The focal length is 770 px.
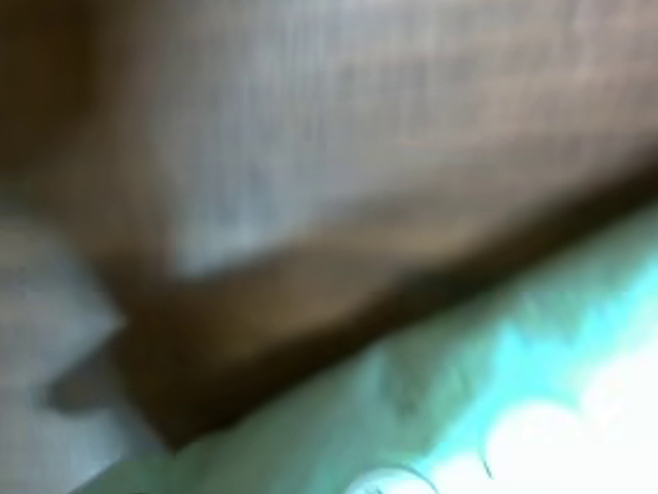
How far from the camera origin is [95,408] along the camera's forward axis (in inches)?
4.51

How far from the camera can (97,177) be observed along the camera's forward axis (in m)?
0.096

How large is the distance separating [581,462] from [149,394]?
0.209ft

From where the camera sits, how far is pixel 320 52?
9.5 centimetres

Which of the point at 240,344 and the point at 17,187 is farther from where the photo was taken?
the point at 240,344

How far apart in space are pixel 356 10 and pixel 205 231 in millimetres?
34

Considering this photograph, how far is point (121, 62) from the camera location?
8.9 centimetres

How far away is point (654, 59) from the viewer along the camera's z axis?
0.108 metres

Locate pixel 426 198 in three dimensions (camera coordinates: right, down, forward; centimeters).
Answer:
(1.3, -0.7, 11.0)

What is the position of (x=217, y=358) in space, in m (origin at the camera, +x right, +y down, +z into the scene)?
(-0.017, 0.017, 0.115)

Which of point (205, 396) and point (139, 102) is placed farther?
point (205, 396)

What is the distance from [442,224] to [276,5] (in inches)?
1.57

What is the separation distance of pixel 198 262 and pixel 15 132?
0.101ft

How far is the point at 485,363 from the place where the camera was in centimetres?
11.1

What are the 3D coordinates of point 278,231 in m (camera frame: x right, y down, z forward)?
(-0.007, -0.002, 0.107)

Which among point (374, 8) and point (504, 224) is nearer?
point (374, 8)

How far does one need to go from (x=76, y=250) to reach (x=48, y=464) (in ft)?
0.136

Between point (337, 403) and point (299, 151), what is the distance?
37mm

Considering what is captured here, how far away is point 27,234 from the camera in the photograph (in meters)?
0.097

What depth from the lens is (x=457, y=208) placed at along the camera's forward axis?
0.367ft

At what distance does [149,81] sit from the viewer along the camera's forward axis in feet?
0.300
